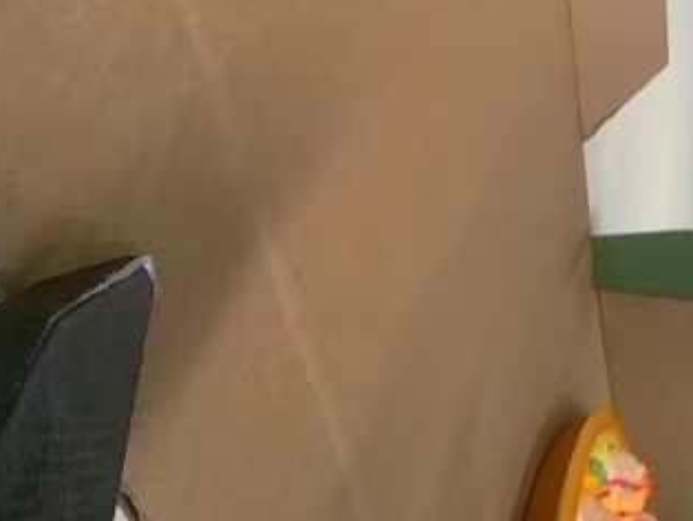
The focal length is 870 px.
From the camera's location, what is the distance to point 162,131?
0.352 ft

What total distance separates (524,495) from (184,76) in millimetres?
219

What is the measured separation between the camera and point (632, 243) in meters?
0.36

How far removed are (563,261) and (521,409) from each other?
67 millimetres

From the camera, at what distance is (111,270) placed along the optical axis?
0.09m

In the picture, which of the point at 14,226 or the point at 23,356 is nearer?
the point at 23,356

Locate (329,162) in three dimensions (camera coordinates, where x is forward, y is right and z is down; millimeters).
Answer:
(143, -3, -16)

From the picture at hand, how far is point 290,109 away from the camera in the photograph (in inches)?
5.16

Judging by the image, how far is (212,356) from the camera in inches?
4.67

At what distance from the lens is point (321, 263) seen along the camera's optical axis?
5.65 inches

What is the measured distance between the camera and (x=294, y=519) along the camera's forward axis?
0.477 ft

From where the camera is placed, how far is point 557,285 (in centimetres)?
31.5

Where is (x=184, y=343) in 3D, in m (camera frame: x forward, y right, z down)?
(0.113, -0.021, 0.010)

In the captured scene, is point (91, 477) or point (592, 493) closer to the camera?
point (91, 477)

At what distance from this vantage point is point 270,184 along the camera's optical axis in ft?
0.42

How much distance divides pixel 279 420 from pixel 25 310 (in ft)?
0.21

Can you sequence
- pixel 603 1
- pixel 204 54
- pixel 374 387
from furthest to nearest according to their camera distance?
pixel 603 1, pixel 374 387, pixel 204 54

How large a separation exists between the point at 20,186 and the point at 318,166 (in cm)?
5.8

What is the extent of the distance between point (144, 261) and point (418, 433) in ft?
0.36

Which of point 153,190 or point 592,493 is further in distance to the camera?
point 592,493

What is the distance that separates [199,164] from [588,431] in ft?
0.77

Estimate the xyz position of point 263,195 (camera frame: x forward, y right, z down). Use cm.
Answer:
(12.7, -1.2, -1.0)

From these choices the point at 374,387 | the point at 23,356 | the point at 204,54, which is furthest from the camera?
the point at 374,387
